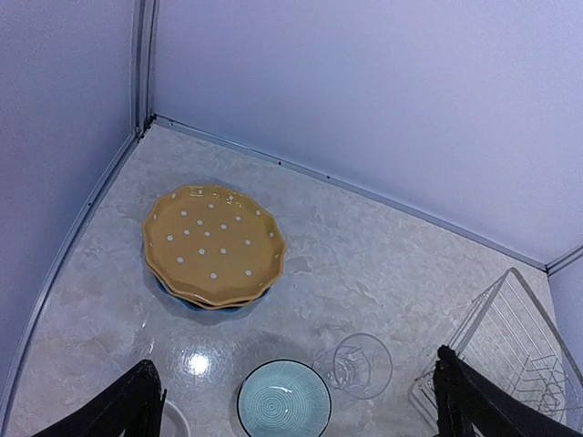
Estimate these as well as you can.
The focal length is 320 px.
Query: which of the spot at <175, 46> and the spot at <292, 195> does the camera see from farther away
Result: The spot at <292, 195>, it's more distant.
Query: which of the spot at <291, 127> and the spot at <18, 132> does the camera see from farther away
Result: The spot at <291, 127>, it's more distant.
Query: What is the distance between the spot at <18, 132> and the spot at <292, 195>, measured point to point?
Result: roughly 44 centimetres
